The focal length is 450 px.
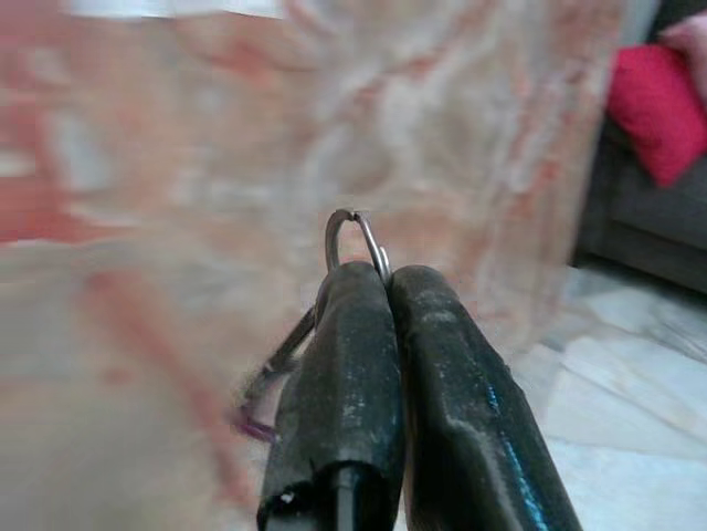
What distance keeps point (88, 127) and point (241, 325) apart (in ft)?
0.460

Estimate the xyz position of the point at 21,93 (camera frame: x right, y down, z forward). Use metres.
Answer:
(-0.115, -0.058, 0.154)

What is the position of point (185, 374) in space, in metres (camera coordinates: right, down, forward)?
(-0.096, 0.065, 0.254)

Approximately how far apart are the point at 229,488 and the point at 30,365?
186 mm

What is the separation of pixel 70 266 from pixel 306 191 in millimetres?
135

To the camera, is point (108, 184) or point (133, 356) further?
point (133, 356)

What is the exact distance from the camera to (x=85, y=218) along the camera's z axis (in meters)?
0.185

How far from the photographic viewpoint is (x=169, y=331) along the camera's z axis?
236 mm

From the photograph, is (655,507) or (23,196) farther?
(655,507)

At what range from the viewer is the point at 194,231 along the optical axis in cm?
22.5

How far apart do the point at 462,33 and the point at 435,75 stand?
0.043 metres

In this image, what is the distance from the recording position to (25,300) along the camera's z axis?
0.584ft

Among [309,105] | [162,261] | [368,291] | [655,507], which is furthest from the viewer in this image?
[655,507]

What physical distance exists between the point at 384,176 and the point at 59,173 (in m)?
0.215

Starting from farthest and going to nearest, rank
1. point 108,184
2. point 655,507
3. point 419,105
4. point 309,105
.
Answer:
point 655,507
point 419,105
point 309,105
point 108,184

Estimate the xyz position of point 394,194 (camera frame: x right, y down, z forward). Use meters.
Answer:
(0.033, -0.053, 0.353)

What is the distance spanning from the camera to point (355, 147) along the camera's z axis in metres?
0.297

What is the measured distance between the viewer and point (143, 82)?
0.182m

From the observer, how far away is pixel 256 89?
224 millimetres

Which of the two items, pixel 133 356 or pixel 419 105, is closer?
pixel 133 356

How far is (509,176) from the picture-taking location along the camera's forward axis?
52.9 cm

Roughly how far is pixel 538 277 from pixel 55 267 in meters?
0.777

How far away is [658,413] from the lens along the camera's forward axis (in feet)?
3.360
